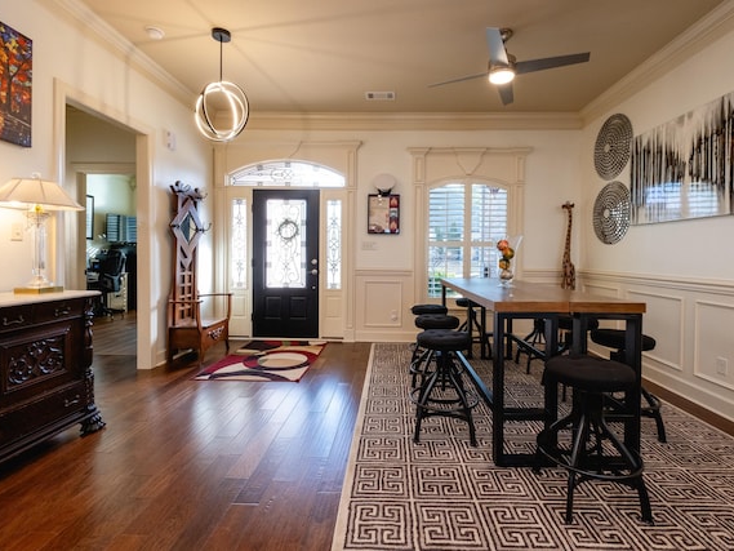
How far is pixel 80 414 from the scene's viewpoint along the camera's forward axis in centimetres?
257

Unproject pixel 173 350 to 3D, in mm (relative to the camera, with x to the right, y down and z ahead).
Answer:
(-2055, 798, 4240)

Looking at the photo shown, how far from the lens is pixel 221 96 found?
4806 mm

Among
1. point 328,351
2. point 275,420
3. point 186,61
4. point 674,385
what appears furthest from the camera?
point 328,351

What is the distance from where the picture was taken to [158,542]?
1.60m

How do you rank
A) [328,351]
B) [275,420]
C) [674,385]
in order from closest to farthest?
[275,420] < [674,385] < [328,351]

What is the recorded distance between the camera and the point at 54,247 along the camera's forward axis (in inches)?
115

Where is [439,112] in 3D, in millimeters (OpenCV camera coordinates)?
(964, -2156, 5132)

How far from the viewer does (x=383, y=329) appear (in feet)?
17.6

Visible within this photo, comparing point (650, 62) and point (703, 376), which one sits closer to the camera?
point (703, 376)

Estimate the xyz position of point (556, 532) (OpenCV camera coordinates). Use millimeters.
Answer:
(805, 1088, 1617)

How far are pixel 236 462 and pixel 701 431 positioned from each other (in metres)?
3.01

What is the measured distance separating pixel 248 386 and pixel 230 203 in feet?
9.42

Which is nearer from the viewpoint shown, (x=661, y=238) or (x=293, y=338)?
(x=661, y=238)

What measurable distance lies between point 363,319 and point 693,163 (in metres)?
3.87

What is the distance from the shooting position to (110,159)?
5.40 metres

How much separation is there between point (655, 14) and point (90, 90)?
4540 millimetres

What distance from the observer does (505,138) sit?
518 centimetres

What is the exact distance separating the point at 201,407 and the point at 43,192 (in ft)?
5.80

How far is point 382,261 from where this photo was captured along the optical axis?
17.5ft

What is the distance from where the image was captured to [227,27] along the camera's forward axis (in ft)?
10.8

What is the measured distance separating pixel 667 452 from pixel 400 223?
3751 millimetres

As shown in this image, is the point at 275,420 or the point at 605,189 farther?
the point at 605,189
